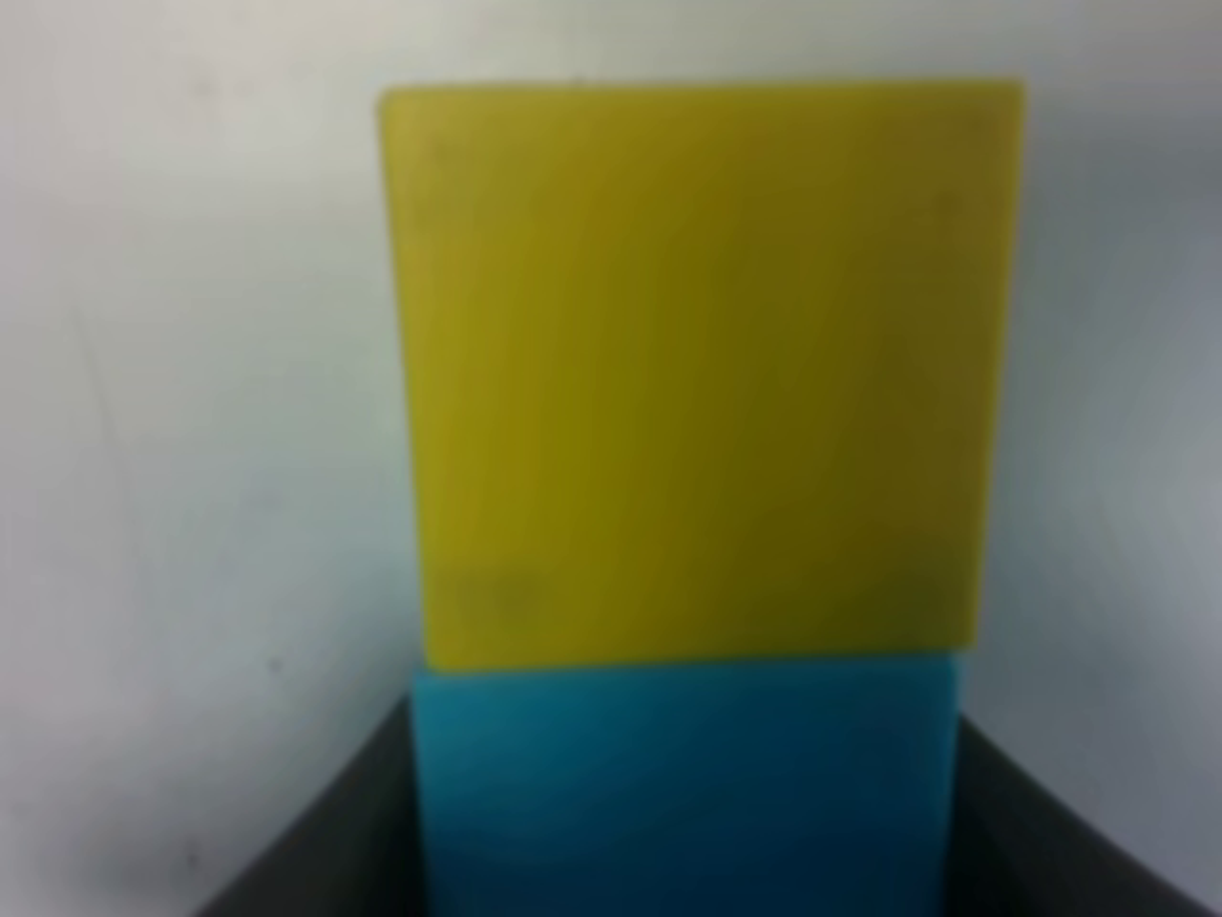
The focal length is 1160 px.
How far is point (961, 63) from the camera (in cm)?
11.2
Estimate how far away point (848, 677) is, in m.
0.095
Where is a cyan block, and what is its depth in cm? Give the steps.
Position in the image: (686, 788)
Edges: (417, 785), (949, 785)
Span in pixels = 949 − 417 = 532 px
True span ≈ 4.5 cm
Distance = focal length × true span ÷ span in pixels = 1160 × 4.5 ÷ 532 = 9.8 cm
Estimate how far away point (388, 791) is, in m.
0.102
